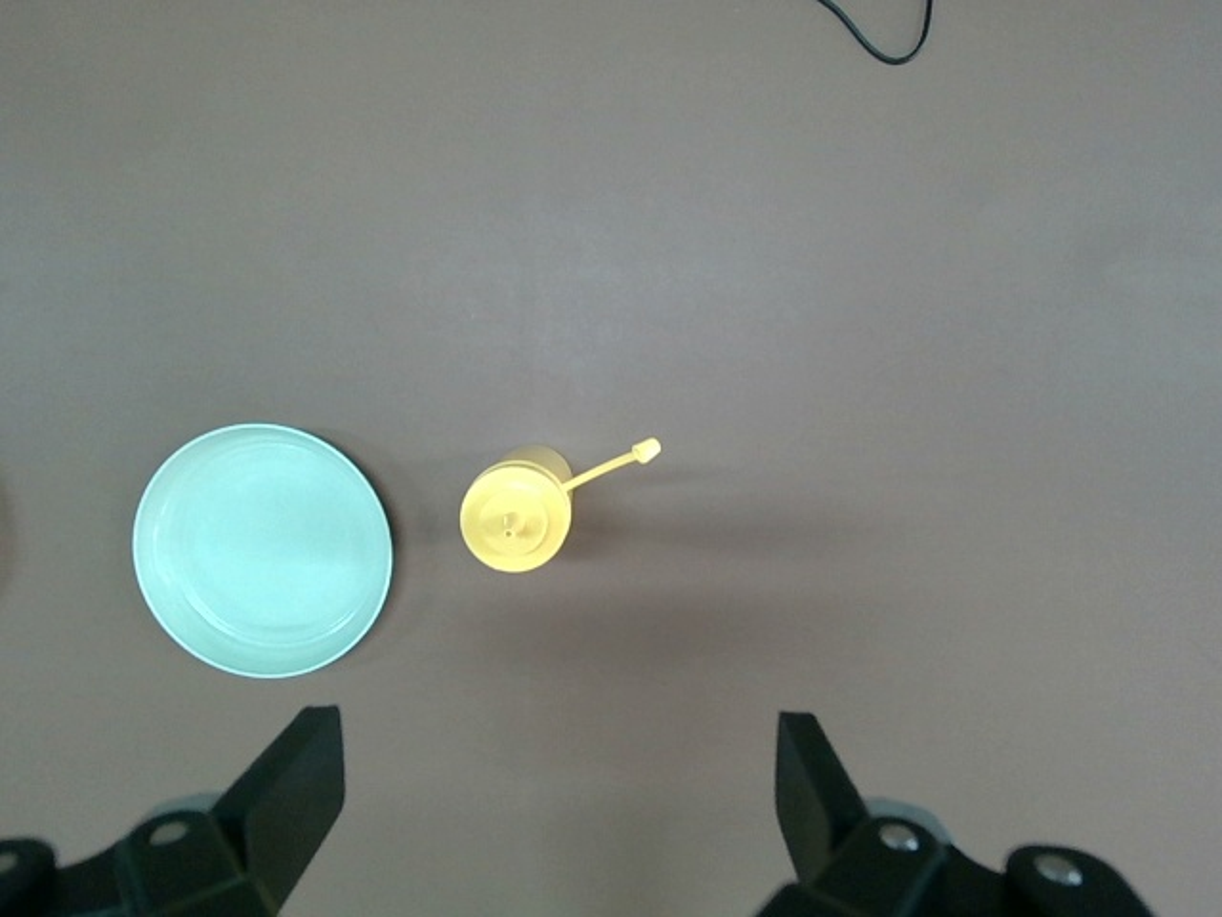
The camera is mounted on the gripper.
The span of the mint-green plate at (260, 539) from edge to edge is 19.7 cm.
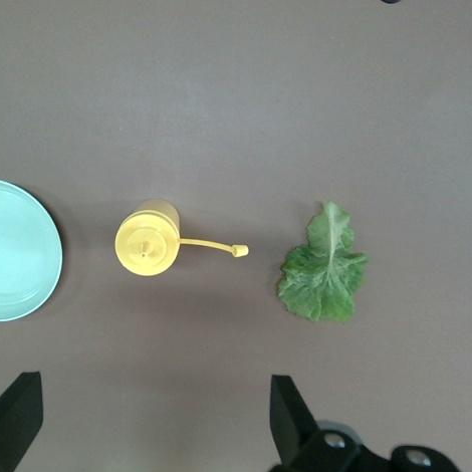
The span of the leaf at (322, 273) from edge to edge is 10.6 cm.
